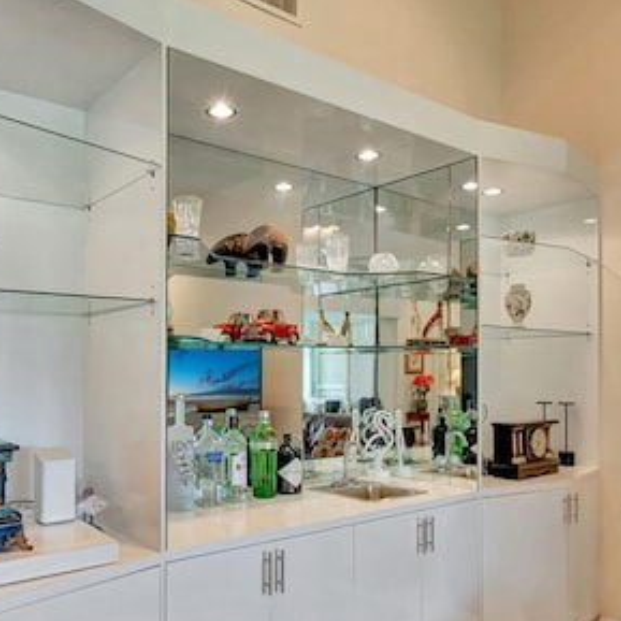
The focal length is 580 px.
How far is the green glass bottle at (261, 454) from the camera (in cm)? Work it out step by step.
Endpoints: (262, 410), (262, 498)
Real span ≈ 38.7 cm
Apparent span = 498 - 410 = 88 px
Depth = focal length × real span / apparent span = 580 × 38.7 / 88 = 255.1 cm
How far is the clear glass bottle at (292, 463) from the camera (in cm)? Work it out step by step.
Endpoints: (290, 434), (290, 494)
Real span ≈ 27.0 cm
Apparent span = 494 - 434 = 60 px
Depth = focal length × real span / apparent span = 580 × 27.0 / 60 = 261.0 cm
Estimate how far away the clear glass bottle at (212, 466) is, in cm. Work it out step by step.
Endpoints: (208, 417), (210, 505)
Real span ≈ 37.0 cm
Apparent span = √((210 - 208)² + (505 - 417)²) = 88 px
Depth = focal length × real span / apparent span = 580 × 37.0 / 88 = 243.9 cm
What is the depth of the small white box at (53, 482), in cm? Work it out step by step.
Endpoints: (54, 448), (56, 524)
Real span ≈ 24.7 cm
Apparent span = √((56 - 54)² + (524 - 448)²) = 76 px
Depth = focal length × real span / apparent span = 580 × 24.7 / 76 = 188.5 cm
